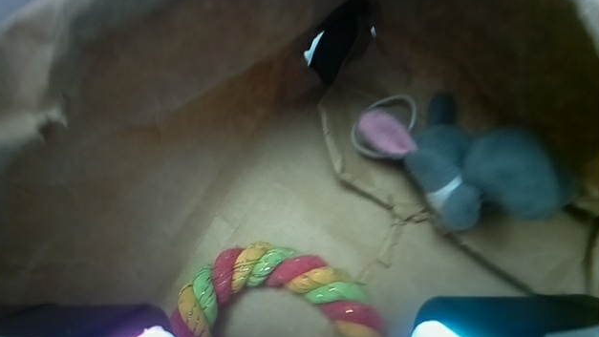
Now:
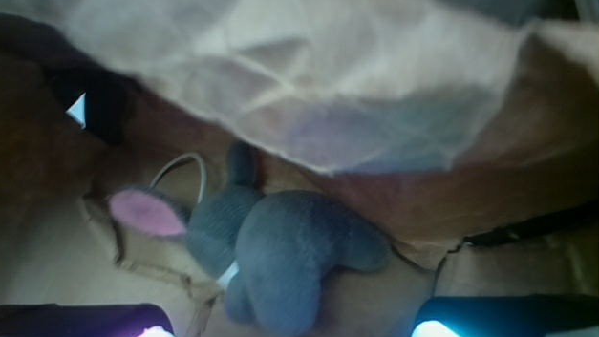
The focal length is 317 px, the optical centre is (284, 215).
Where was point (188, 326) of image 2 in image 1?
[384, 237]
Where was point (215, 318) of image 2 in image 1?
[407, 234]
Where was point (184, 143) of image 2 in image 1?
[393, 88]
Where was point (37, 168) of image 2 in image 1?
[271, 90]
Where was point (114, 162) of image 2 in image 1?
[327, 97]
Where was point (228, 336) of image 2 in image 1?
[418, 251]
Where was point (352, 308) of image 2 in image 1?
[528, 243]
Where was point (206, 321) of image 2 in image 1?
[400, 235]
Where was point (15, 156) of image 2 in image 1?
[263, 74]
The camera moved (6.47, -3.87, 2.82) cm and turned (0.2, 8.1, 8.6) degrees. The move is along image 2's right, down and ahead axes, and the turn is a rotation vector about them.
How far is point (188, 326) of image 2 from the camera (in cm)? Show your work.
In image 1: (384, 237)
Lens distortion: small
Corrected for the turn = (384, 237) rotated by (-0.2, -8.1, -8.6) degrees = (339, 226)
Parallax in x = 339 − 188 = 151 px
Pixels from centre = 339 − 284 = 55 px
Depth = (focal length × move right − pixels from centre × move ahead) / parallax = (317 × 6.47 − 55 × 2.82) / 151 = (2050.99 − 155.1) / 151 = 1895.89 / 151 = 12.6 cm
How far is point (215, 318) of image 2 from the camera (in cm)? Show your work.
In image 1: (407, 234)
Lens distortion: small
Corrected for the turn = (407, 234) rotated by (-0.2, -8.1, -8.6) degrees = (359, 220)
Parallax in x = 359 − 215 = 144 px
Pixels from centre = 359 − 284 = 75 px
Depth = (focal length × move right − pixels from centre × move ahead) / parallax = (317 × 6.47 − 75 × 2.82) / 144 = (2050.99 − 211.5) / 144 = 1839.49 / 144 = 12.8 cm
